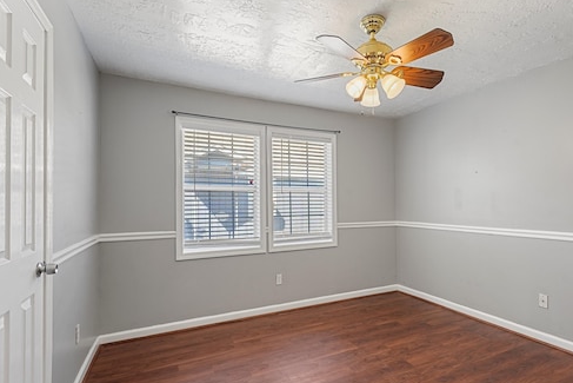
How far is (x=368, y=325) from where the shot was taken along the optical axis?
121 inches

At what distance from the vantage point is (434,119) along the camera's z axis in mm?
3781

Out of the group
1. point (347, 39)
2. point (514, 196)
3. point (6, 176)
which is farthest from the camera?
point (514, 196)

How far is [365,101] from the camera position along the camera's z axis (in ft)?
7.17

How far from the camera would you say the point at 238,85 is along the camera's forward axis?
10.8ft

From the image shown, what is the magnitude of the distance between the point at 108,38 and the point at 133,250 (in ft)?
5.81

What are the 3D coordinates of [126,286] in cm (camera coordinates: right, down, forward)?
(-146, 89, 304)

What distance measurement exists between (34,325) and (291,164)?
281 centimetres

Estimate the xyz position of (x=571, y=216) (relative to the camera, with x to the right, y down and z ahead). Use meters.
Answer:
(2.40, 0.21, 2.40)

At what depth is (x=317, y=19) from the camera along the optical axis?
2.12 metres

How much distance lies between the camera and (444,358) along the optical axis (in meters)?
2.34

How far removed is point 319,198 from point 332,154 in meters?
0.59

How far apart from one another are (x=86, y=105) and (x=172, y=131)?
2.72 feet

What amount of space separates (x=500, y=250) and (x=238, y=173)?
2878 mm

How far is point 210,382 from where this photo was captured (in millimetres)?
2217

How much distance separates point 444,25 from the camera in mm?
2127

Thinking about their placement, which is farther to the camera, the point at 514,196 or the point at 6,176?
the point at 514,196

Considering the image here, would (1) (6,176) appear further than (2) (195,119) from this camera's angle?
No

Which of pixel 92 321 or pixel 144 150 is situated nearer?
pixel 92 321

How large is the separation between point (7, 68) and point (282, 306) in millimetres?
3097

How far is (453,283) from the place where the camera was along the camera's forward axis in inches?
135

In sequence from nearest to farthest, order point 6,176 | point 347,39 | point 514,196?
point 6,176 < point 347,39 < point 514,196

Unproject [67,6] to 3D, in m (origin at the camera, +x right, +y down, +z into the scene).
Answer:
(-1.30, -1.11, 2.11)
